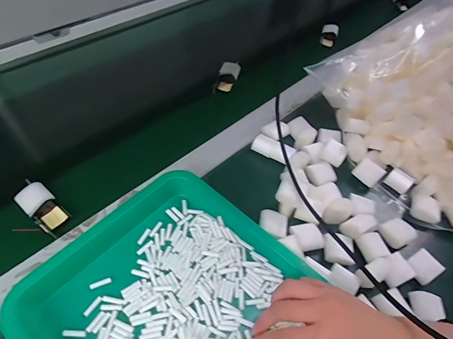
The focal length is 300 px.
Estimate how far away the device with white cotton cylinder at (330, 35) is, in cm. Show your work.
Opposite edges: (332, 23), (325, 47)
True size ≈ 6.1 cm
Apparent size = √((332 − 325)² + (47 − 23)²) = 25 px
Distance = focal length × true size / apparent size = 300 × 6.1 / 25 = 73.2 cm
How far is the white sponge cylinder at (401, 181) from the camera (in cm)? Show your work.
Opposite edges: (389, 173), (410, 188)
True size ≈ 4.0 cm
Apparent size = √((410 − 389)² + (188 − 173)²) = 26 px
Distance = focal length × true size / apparent size = 300 × 4.0 / 26 = 46.2 cm
